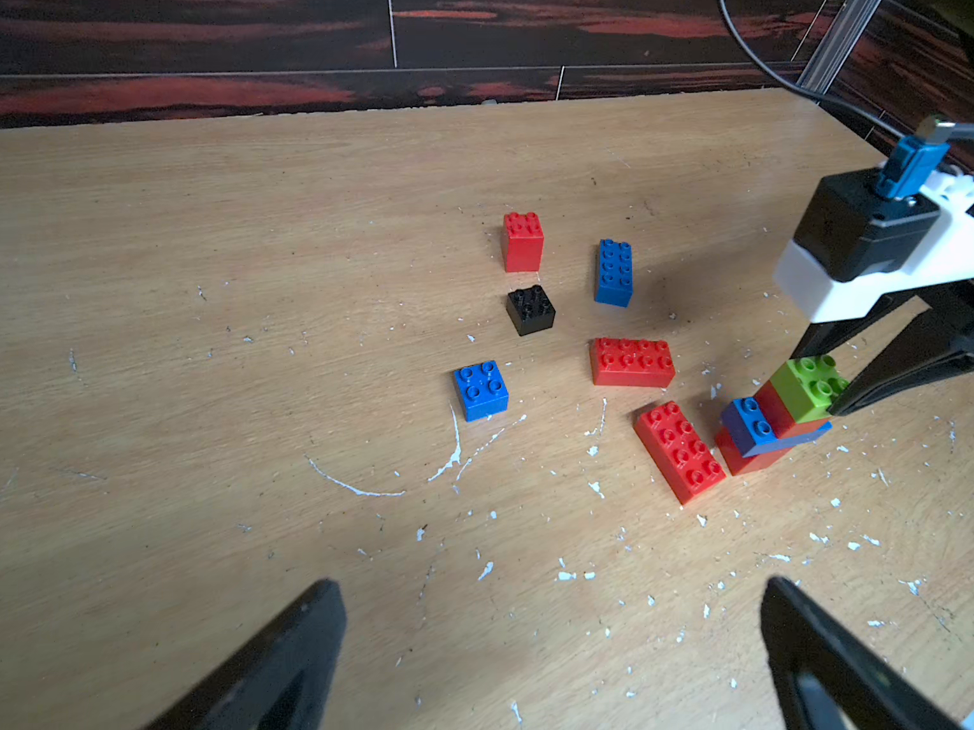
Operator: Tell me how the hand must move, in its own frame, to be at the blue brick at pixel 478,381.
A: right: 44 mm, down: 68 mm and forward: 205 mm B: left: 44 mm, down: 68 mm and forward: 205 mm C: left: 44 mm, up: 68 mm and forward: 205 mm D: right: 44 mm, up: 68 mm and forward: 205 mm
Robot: B
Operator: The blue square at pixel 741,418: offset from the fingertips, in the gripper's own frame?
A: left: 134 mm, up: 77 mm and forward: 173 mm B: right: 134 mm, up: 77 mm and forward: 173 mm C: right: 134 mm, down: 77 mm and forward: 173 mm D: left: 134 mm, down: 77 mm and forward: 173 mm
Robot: C
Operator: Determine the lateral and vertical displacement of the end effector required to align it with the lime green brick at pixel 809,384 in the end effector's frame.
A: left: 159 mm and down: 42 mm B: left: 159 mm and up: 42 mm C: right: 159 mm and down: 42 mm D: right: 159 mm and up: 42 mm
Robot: C
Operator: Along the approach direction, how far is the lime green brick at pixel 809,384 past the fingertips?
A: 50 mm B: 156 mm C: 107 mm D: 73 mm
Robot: B
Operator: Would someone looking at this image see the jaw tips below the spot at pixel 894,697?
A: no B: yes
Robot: A
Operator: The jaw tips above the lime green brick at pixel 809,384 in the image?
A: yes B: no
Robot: B
